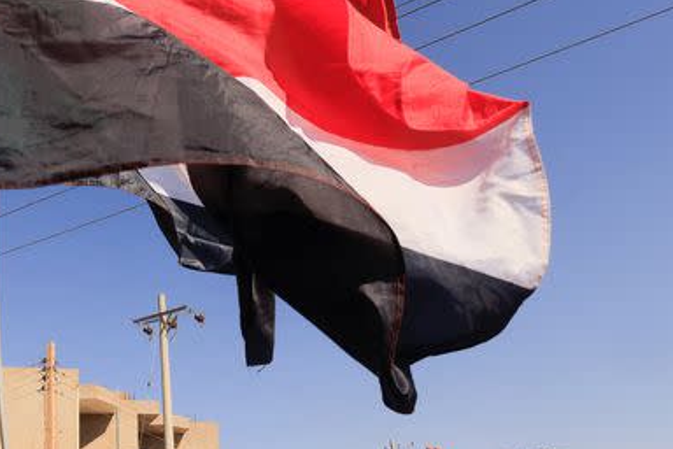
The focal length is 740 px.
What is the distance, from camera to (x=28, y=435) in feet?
86.8

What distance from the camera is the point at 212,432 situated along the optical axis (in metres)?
36.7

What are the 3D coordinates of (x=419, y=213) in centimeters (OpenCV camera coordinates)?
(38, -4, 367)

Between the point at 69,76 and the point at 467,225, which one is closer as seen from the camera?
the point at 69,76

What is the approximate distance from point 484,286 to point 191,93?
5.57 ft

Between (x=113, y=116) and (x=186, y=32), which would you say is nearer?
(x=113, y=116)

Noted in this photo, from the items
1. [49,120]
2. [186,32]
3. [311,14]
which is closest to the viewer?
[49,120]

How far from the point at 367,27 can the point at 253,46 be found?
70 cm

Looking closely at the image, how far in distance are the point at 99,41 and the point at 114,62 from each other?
0.11m

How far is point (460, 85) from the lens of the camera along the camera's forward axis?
4197mm

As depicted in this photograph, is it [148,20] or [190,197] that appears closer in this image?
[148,20]

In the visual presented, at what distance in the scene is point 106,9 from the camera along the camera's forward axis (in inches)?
117

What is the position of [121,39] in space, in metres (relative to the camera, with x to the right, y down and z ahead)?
(-0.84, -0.72, 2.91)

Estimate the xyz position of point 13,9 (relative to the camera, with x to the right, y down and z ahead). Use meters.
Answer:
(-1.26, -0.83, 2.87)

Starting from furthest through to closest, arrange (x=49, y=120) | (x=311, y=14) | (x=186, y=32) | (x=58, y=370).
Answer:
(x=58, y=370) → (x=311, y=14) → (x=186, y=32) → (x=49, y=120)

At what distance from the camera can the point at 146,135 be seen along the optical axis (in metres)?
2.62

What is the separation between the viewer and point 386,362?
10.6ft

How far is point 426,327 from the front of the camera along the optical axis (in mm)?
3643

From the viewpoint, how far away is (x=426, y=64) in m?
4.19

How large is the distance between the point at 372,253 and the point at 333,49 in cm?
110

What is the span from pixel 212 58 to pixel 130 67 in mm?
392

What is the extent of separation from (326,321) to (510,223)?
1.10 meters

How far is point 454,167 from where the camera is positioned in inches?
158
